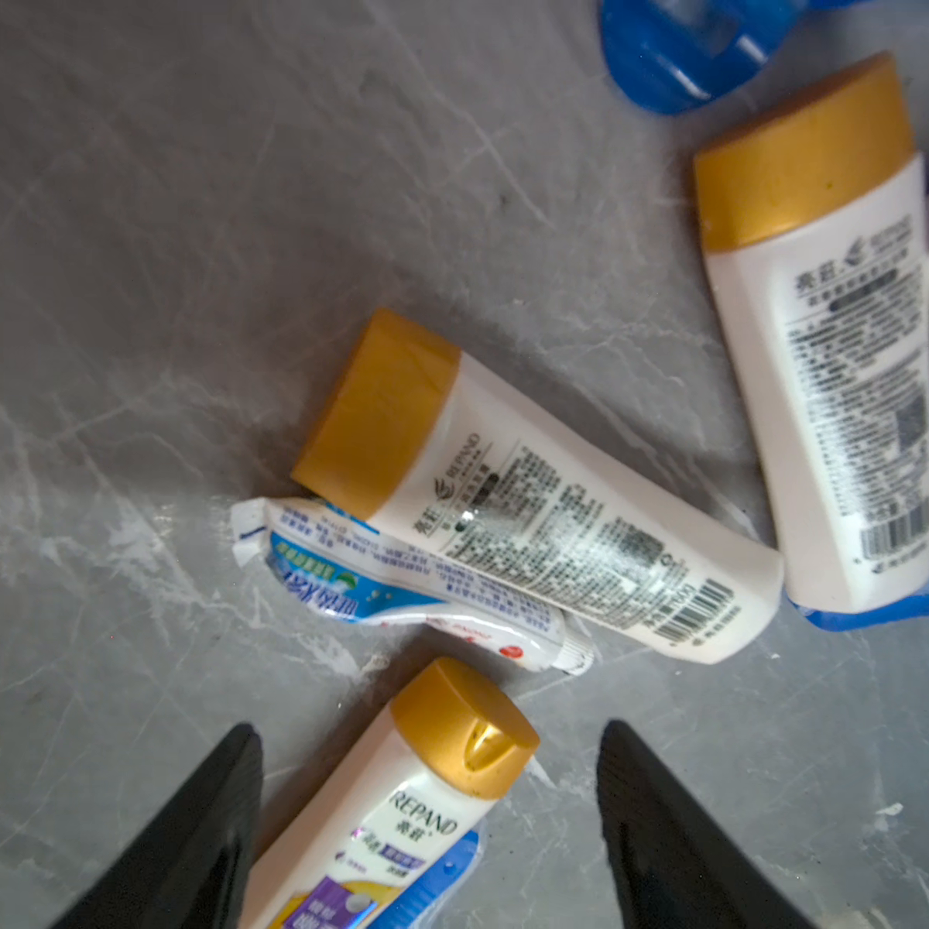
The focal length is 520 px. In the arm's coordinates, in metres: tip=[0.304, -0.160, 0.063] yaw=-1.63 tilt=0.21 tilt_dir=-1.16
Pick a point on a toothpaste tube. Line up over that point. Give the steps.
Toothpaste tube: at (365, 578)
Going straight down, the gripper lands at: (409, 637)
Error right in the image ≈ -0.010 m
Error up in the image ≈ 0.014 m
Image right, in the arm's axes = (cos(yaw), sin(yaw)) = (cos(-1.63), sin(-1.63)) = (-0.059, -0.998)
Image up, in the arm's axes = (-sin(yaw), cos(yaw)) = (0.998, -0.059)
Move = error right · image right + error up · image up = -0.010 · (-0.059, -0.998) + 0.014 · (0.998, -0.059) = (0.015, 0.009) m
New position = tip + move = (0.304, -0.160) + (0.015, 0.009) = (0.319, -0.151) m
Distance to move = √(0.015² + 0.009²) = 0.017 m
Lined up to begin with (within 0.02 m)? 0.017 < 0.02, so yes
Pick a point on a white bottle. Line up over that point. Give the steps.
White bottle: at (808, 179)
Going straight down, the gripper lands at: (409, 637)
Error right in the image ≈ 0.075 m
Error up in the image ≈ 0.092 m
Image right, in the arm's axes = (cos(yaw), sin(yaw)) = (cos(-1.63), sin(-1.63)) = (-0.059, -0.998)
Image up, in the arm's axes = (-sin(yaw), cos(yaw)) = (0.998, -0.059)
Move = error right · image right + error up · image up = 0.075 · (-0.059, -0.998) + 0.092 · (0.998, -0.059) = (0.087, -0.080) m
New position = tip + move = (0.304, -0.160) + (0.087, -0.080) = (0.391, -0.240) m
Distance to move = √(0.087² + (-0.080)²) = 0.118 m
Lined up to begin with (within 0.02 m)? 0.118 ≥ 0.02, so no
